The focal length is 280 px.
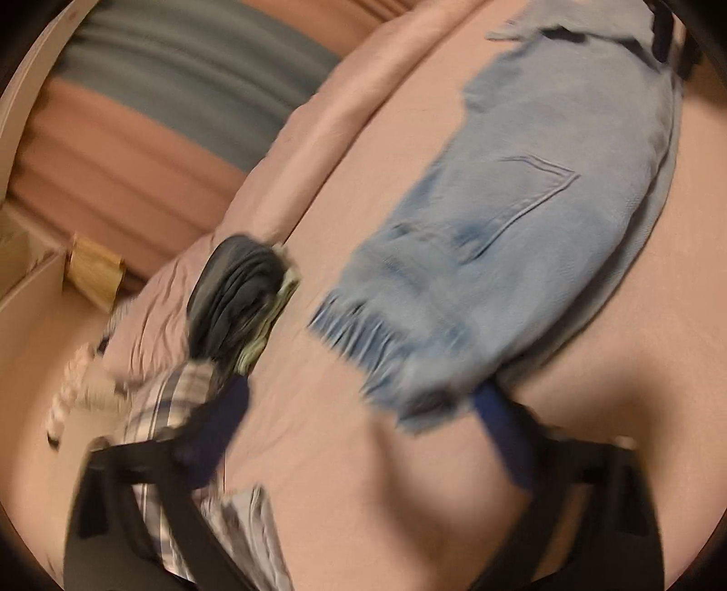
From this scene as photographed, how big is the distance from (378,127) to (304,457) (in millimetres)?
542

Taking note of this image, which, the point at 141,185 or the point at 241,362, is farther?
the point at 141,185

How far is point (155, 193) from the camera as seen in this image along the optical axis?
0.996 metres

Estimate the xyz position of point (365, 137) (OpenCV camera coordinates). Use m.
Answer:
(0.007, -0.319, 0.492)

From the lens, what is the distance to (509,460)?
0.076m

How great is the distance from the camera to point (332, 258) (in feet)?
1.184

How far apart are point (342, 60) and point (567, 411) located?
1.531 meters

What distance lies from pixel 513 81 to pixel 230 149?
1242mm

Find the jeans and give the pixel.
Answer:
(522, 227)

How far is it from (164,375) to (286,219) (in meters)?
0.418

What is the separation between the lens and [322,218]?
464 mm

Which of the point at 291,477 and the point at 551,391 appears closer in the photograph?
the point at 551,391

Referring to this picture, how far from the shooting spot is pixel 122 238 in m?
0.991

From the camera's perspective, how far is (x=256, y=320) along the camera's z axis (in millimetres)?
406

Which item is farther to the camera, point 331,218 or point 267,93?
point 267,93

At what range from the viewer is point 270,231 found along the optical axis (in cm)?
55.4

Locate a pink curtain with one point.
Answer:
(113, 172)

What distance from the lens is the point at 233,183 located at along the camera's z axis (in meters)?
1.145

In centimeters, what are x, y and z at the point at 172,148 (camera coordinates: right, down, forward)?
(-87.1, -69.5, 94.0)
